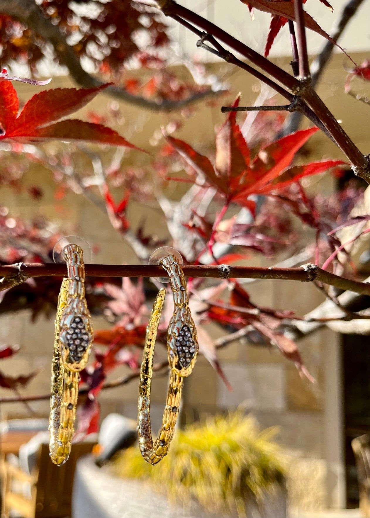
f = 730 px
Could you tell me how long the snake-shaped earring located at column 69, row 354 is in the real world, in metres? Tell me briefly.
Somewhere around 0.041m.
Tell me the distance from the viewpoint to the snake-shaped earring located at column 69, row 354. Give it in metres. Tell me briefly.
Roughly 0.128m from the viewpoint.
